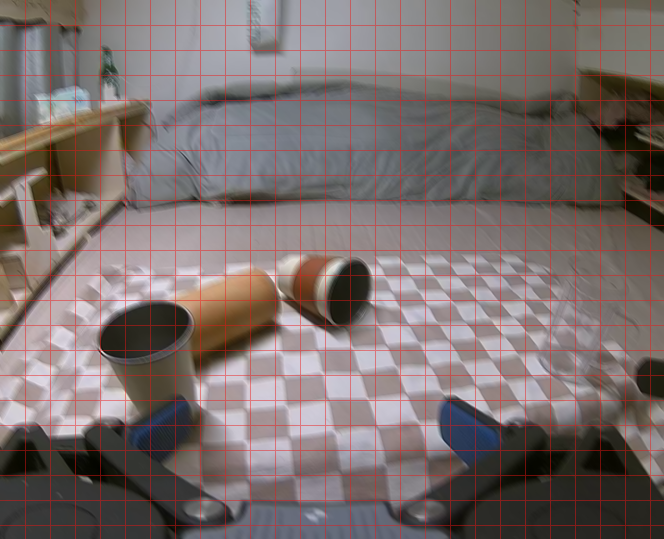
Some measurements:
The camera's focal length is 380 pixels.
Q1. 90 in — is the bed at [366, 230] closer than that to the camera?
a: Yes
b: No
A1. a

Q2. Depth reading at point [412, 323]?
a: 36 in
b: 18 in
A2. b

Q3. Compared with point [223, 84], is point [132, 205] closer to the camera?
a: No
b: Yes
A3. b

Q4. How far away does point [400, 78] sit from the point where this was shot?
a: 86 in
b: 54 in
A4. b

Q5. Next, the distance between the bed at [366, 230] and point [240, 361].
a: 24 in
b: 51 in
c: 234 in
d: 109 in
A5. a

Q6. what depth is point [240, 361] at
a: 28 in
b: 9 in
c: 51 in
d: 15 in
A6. d

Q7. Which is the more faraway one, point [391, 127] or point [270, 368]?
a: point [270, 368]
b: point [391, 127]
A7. b

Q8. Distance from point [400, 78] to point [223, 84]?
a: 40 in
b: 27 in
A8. b

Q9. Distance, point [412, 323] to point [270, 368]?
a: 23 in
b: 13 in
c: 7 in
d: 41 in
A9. c

